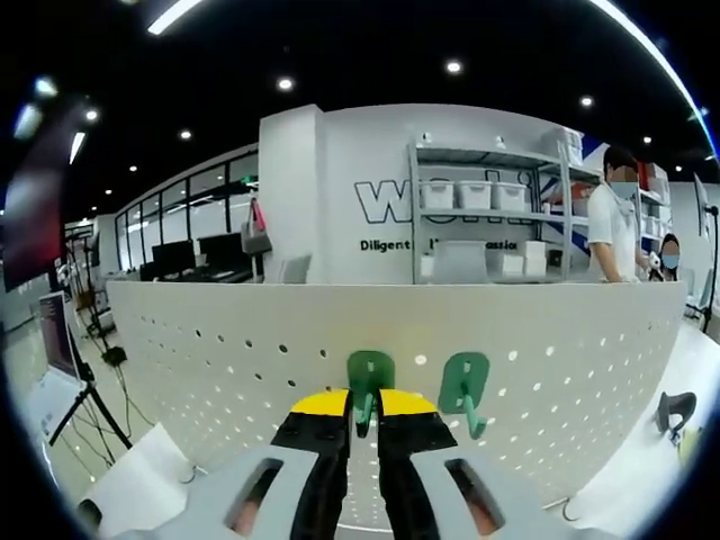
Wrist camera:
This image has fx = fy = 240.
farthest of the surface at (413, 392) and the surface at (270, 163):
The surface at (270, 163).
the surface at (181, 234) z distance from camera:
3.49 metres.
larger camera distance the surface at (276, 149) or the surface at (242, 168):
The surface at (242, 168).
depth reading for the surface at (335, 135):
2.35 metres.
